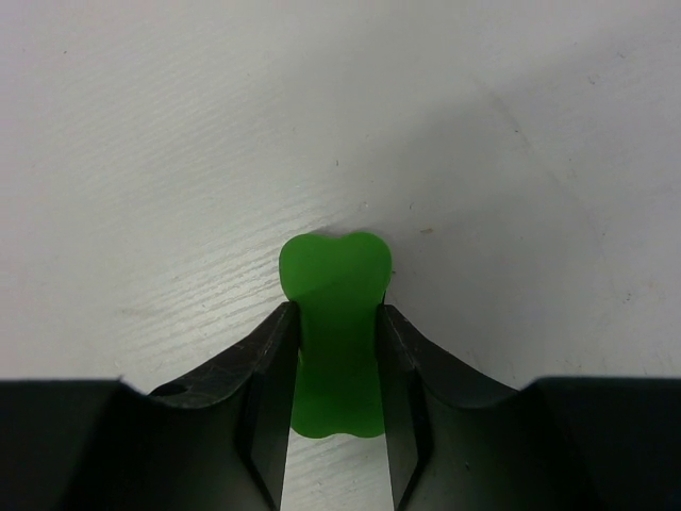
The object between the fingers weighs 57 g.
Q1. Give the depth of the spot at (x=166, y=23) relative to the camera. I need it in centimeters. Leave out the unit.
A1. 15.9

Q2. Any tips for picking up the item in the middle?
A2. Close the fingers gently on its narrow waist and lift straight up.

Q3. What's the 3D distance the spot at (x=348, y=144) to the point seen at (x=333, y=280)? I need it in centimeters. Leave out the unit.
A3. 5.2

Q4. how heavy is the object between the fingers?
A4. 57 g

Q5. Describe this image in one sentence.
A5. Two dark gripper fingers are positioned on either side of a flat-looking green object with a narrowed middle and lobed ends, over a scuffed pale grey surface.

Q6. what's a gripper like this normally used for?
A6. Grasping and holding objects so they can be picked up and moved.

